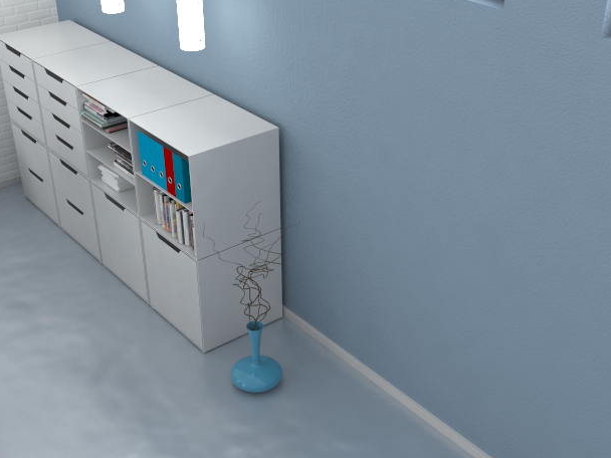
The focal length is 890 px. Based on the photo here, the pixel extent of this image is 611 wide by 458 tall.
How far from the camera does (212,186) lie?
428 centimetres

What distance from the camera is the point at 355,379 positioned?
450 centimetres

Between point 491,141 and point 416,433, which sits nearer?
point 491,141

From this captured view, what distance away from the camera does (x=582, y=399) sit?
3.41 metres

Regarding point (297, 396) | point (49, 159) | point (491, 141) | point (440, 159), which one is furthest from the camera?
point (49, 159)

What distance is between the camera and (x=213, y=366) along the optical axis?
4597mm

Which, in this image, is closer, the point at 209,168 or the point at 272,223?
the point at 209,168

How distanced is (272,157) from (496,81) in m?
1.48

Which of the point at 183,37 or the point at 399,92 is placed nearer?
the point at 399,92

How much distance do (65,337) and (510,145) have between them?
106 inches

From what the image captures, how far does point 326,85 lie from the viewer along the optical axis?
406 cm

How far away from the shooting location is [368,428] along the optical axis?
419 cm

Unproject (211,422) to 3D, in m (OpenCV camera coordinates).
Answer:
(-0.45, 0.93, 4.22)

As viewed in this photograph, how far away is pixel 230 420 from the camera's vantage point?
424 centimetres

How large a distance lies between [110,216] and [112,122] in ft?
1.95

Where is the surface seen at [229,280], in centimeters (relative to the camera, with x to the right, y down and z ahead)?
(-39, 27, 460)

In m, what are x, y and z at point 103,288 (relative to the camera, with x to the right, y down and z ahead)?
(-1.19, 0.35, 5.23)

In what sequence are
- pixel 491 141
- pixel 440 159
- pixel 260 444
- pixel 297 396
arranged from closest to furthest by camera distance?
pixel 491 141, pixel 440 159, pixel 260 444, pixel 297 396

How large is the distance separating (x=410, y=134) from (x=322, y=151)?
0.64 m

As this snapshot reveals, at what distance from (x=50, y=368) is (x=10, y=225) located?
5.35 feet

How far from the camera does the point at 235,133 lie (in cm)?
434

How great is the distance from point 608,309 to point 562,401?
0.51 meters

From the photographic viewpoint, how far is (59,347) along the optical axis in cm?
474
